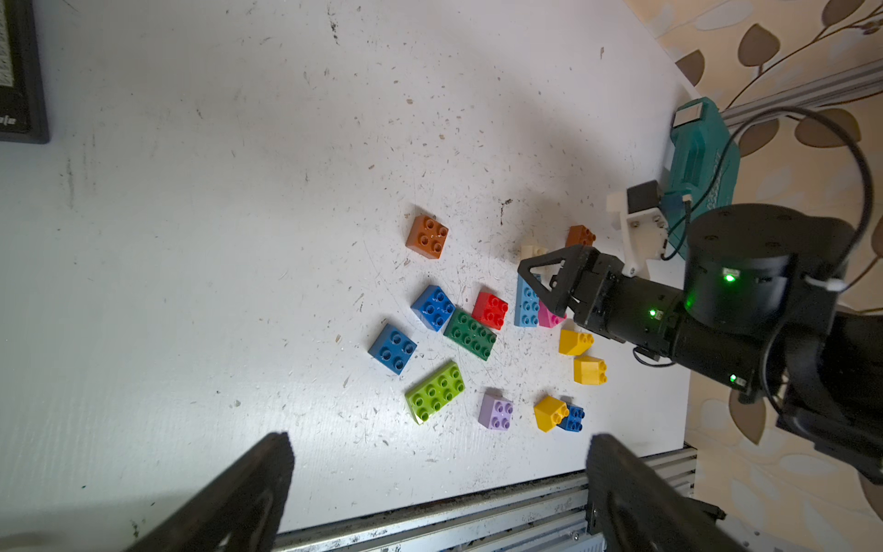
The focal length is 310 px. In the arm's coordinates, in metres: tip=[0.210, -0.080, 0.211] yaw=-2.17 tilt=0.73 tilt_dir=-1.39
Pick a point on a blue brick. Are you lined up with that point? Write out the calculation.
Blue brick: at (393, 349)
Going straight down, the gripper lands at: (315, 342)
Gap right in the picture ≈ 0.066 m
Gap up in the picture ≈ -0.010 m
Picture right, in the arm's axes = (cos(yaw), sin(yaw)) = (cos(-2.17), sin(-2.17)) = (-0.564, -0.826)
Picture up, in the arm's axes = (-sin(yaw), cos(yaw)) = (0.826, -0.564)
Move = gap right * picture right + gap up * picture up = 0.066 * (-0.564, -0.826) + (-0.010) * (0.826, -0.564) = (-0.045, -0.049) m
Goal = tip + move = (0.210, -0.080) + (-0.045, -0.049) = (0.165, -0.129) m
Distance to move = sqrt((-0.045)^2 + (-0.049)^2) = 0.067 m
Lined up (within 0.02 m)? 0.067 >= 0.02, so no
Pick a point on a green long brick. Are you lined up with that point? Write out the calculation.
Green long brick: at (443, 386)
Going straight down, the gripper lands at: (315, 342)
Gap right in the picture ≈ 0.125 m
Gap up in the picture ≈ -0.054 m
Picture right, in the arm's axes = (cos(yaw), sin(yaw)) = (cos(-2.17), sin(-2.17)) = (-0.564, -0.826)
Picture up, in the arm's axes = (-sin(yaw), cos(yaw)) = (0.826, -0.564)
Move = gap right * picture right + gap up * picture up = 0.125 * (-0.564, -0.826) + (-0.054) * (0.826, -0.564) = (-0.115, -0.073) m
Goal = tip + move = (0.210, -0.080) + (-0.115, -0.073) = (0.095, -0.153) m
Distance to move = sqrt((-0.115)^2 + (-0.073)^2) = 0.136 m
Lined up (within 0.02 m)? 0.136 >= 0.02, so no
